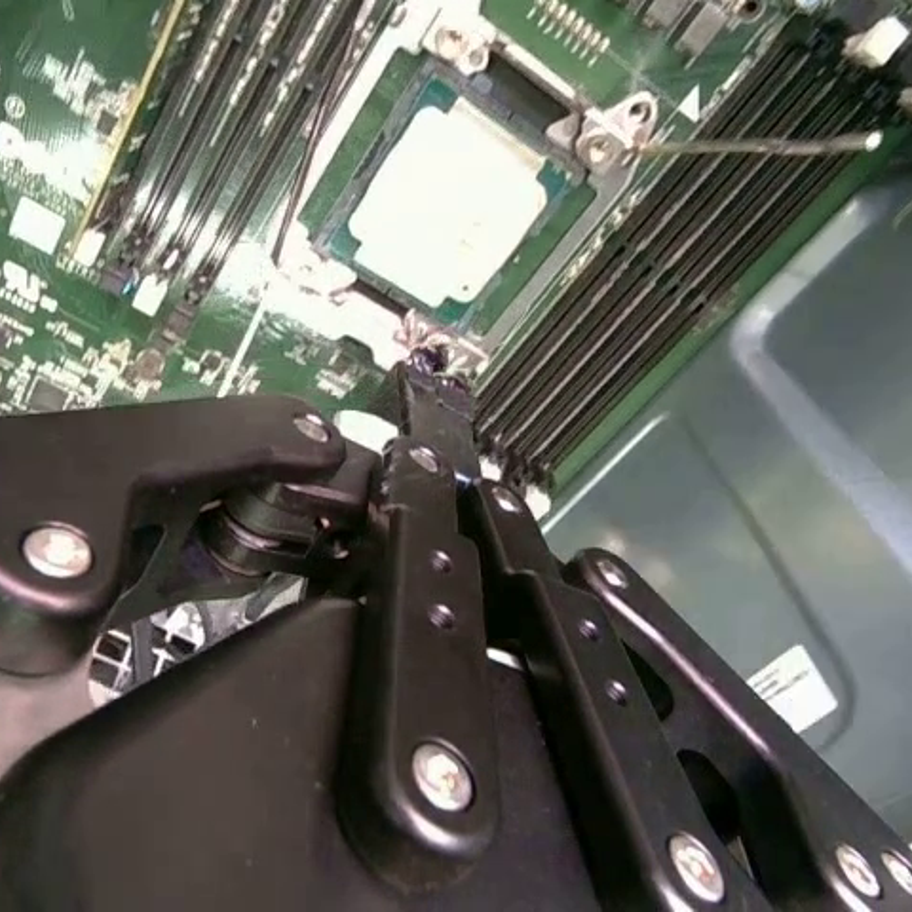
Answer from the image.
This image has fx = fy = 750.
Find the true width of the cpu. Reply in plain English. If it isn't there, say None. The cpu has a width of 0.042 m.
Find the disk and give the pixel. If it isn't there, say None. None
